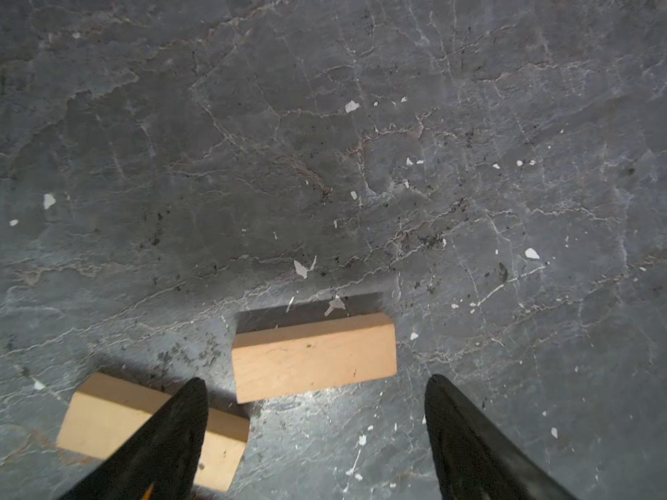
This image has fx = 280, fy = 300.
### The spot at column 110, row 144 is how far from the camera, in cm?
11.3

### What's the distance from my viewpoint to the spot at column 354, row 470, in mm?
159

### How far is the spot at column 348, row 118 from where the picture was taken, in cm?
13.1

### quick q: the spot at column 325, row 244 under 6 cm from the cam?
No.

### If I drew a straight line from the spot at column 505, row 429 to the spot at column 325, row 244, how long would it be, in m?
0.148

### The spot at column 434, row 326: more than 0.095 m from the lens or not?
Yes.

